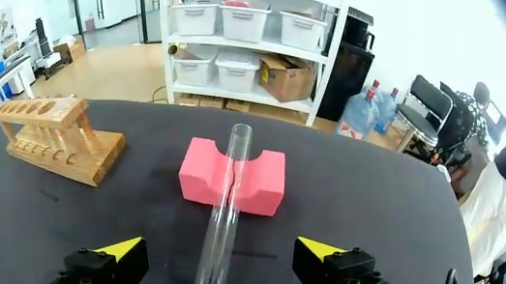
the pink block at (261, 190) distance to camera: 0.15 m
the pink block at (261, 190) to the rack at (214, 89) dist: 1.45 m
